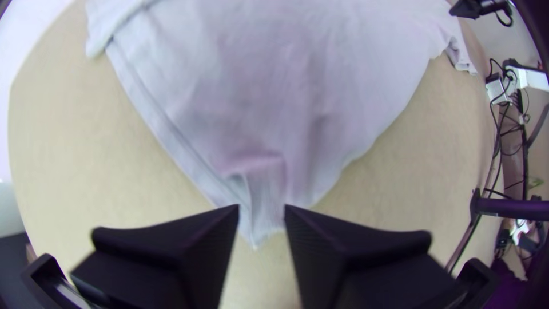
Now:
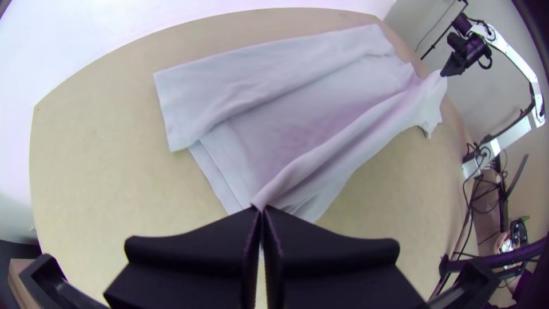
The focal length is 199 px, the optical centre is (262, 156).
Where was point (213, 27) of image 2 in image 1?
out of view
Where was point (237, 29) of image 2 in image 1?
out of view
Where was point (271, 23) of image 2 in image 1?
out of view
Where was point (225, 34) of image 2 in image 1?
out of view
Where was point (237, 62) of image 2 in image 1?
out of view
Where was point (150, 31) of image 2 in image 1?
out of view
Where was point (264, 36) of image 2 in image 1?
out of view
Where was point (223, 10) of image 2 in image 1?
out of view
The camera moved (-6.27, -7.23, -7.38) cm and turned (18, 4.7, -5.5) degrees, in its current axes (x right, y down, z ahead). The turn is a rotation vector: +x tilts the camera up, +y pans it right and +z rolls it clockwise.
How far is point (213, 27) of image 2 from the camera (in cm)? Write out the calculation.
Match in image 1: out of view, so can't triangulate
Depth ≈ 33.5 cm
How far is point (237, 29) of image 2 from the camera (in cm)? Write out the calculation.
Match in image 1: out of view, so can't triangulate
Depth ≈ 34.3 cm
